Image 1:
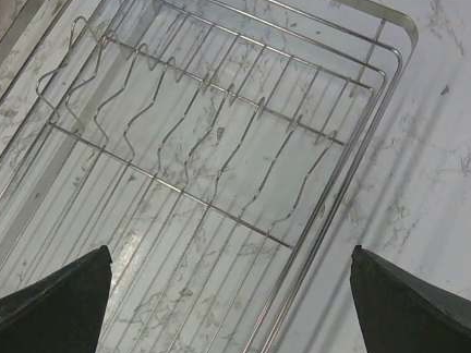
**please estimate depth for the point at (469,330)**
7.8 cm

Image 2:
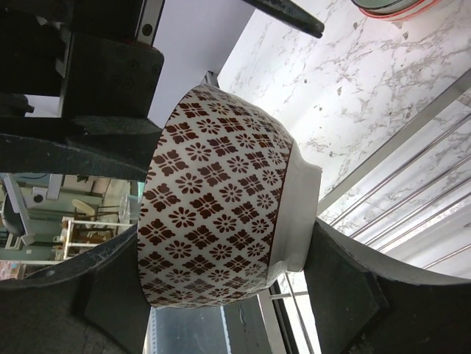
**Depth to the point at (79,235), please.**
407.5 cm

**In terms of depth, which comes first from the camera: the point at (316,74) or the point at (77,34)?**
The point at (77,34)

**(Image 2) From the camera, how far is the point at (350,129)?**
34.4 cm

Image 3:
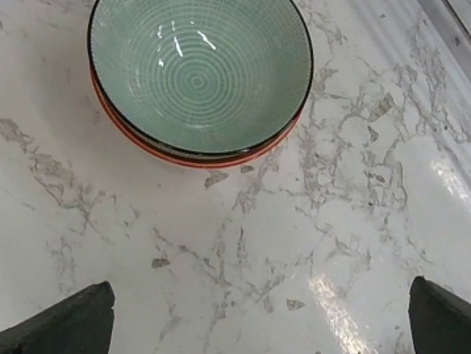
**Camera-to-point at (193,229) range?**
31.3 cm

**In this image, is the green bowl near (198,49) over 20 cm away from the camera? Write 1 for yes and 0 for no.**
1

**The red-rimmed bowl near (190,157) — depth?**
25.3 cm

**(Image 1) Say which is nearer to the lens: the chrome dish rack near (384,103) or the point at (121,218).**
The chrome dish rack near (384,103)

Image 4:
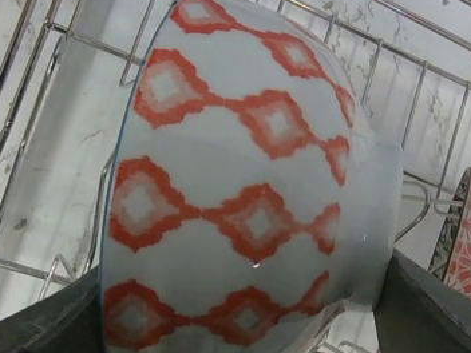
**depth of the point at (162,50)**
10.4 cm

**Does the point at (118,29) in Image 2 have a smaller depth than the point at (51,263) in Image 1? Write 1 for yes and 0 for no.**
1

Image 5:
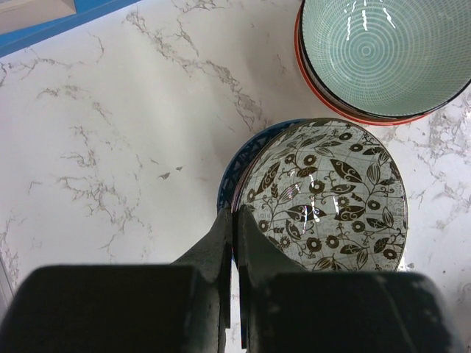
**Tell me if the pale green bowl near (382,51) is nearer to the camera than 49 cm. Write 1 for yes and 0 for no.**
1

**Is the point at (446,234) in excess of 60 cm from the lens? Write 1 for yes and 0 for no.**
0

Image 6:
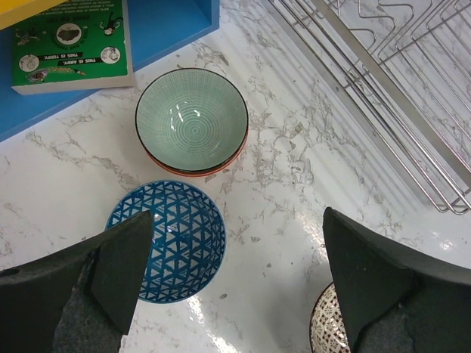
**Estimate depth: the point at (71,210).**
34.2 cm

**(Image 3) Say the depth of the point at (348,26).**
36.9 cm

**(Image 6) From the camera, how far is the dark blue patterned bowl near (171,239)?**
33.4 cm

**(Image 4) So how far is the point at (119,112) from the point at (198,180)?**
18.6 cm

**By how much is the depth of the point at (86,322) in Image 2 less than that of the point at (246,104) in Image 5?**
17.7 cm

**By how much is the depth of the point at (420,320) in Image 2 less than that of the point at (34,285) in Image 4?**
21.1 cm

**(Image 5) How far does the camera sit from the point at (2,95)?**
26.4 cm

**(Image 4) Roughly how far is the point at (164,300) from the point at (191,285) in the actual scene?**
0.6 cm

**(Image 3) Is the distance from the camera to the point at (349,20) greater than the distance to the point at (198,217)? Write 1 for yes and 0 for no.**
1

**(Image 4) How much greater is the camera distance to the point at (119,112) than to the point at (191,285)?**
17.5 cm

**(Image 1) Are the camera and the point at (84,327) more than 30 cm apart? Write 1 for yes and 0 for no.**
0

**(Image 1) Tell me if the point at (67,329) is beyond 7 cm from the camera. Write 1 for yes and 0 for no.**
1

